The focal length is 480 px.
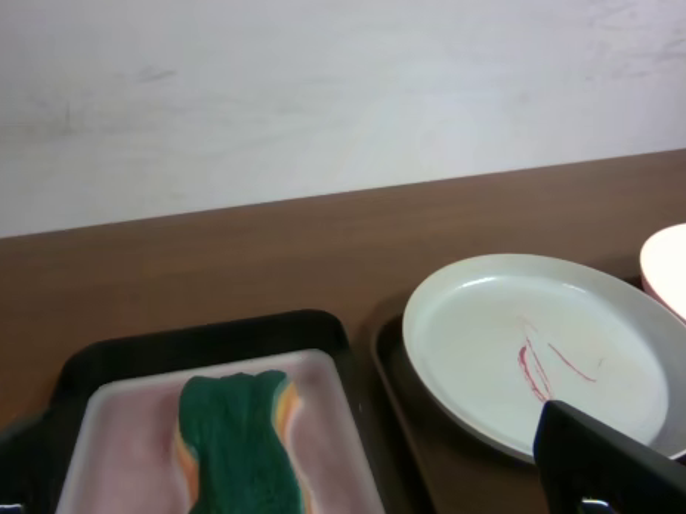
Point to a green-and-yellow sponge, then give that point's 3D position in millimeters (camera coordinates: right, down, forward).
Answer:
[243, 448], at (-54, 103, 253)

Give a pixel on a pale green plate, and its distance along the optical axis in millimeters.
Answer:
(562, 350), 346 millimeters

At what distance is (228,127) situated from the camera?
1.876ft

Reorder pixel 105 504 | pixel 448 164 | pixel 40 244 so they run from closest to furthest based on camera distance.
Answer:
1. pixel 105 504
2. pixel 40 244
3. pixel 448 164

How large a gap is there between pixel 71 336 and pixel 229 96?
1.047 ft

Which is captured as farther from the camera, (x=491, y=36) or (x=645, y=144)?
(x=645, y=144)

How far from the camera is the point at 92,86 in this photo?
0.512 meters

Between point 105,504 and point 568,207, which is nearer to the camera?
point 105,504

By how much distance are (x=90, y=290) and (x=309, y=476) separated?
1.006ft

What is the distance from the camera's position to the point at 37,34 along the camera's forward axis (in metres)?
0.476

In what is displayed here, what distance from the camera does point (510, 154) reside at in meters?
0.684

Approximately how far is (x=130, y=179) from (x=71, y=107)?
102 mm

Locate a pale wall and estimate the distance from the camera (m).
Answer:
[271,83], 0.560 m

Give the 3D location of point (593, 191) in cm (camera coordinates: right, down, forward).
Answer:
(31.2, -8.2, 62.6)

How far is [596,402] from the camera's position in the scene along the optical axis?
0.312 metres

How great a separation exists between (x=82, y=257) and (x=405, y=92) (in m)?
0.431

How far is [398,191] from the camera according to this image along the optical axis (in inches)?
25.33

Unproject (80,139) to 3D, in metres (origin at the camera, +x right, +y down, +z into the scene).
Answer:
(-0.306, -0.137, 0.535)

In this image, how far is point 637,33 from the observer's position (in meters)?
0.642

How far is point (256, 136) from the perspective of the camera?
0.585 m
